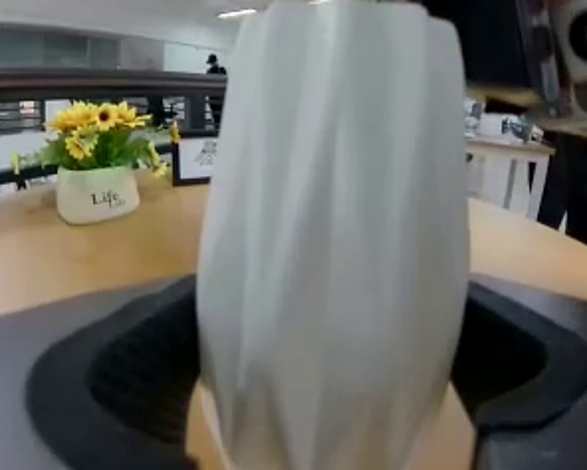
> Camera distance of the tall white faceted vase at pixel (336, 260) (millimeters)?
76 millimeters
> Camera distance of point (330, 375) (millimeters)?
86 millimeters
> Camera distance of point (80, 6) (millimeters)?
3374 millimeters
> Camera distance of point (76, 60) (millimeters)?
3889 millimeters
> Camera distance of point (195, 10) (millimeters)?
4634 millimeters
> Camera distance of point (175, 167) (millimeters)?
549 millimeters
